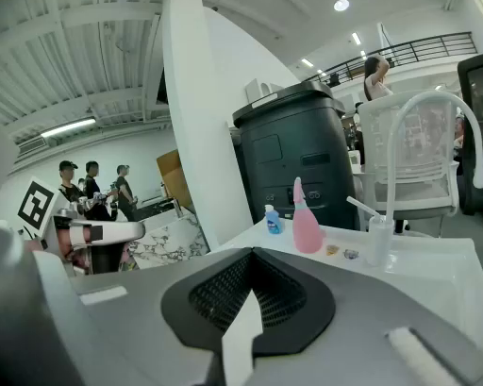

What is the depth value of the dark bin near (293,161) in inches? about 23.7 inches
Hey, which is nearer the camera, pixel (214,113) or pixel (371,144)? pixel (371,144)
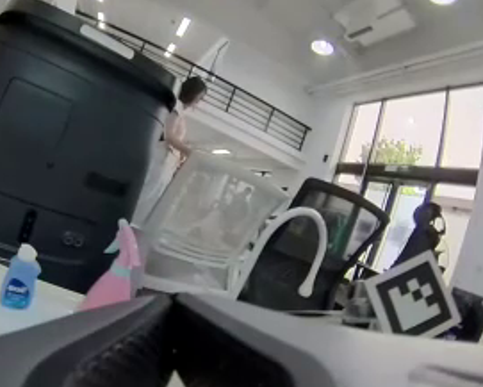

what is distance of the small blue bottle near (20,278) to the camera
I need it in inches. about 12.4 inches
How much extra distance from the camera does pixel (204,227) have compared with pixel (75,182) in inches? about 15.5 inches
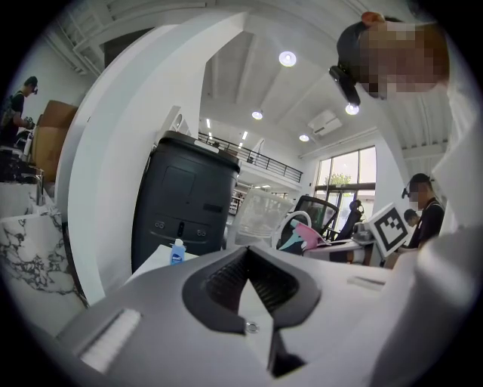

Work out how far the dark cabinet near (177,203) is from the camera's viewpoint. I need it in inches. about 21.3 inches
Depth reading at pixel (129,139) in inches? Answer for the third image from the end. about 123.4 inches
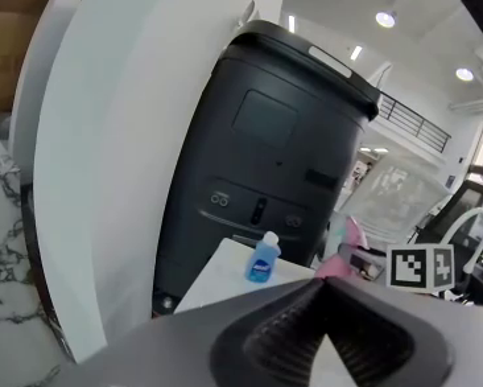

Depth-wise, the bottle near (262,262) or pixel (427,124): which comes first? the bottle near (262,262)
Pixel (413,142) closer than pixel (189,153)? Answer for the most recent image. no
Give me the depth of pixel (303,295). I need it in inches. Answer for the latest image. about 3.5 inches
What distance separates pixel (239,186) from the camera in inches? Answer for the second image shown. about 35.3 inches
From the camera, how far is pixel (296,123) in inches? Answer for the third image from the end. about 287.4 inches
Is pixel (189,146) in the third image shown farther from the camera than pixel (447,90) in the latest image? no
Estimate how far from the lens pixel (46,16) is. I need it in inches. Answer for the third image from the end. about 14.3 inches
